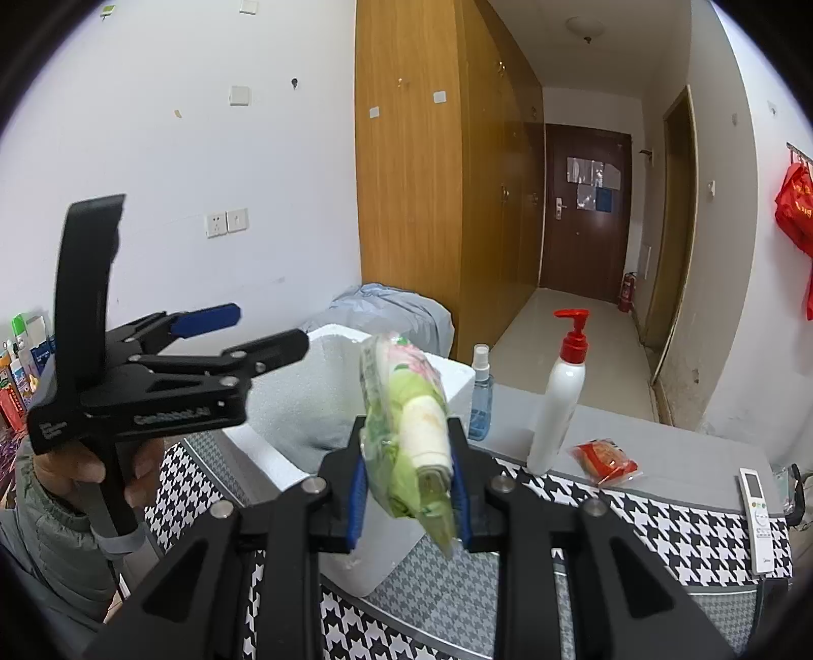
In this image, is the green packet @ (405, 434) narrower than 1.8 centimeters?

Nope

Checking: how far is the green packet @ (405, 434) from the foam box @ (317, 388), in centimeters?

25.3 centimeters

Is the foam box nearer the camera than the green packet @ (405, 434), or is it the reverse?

The green packet

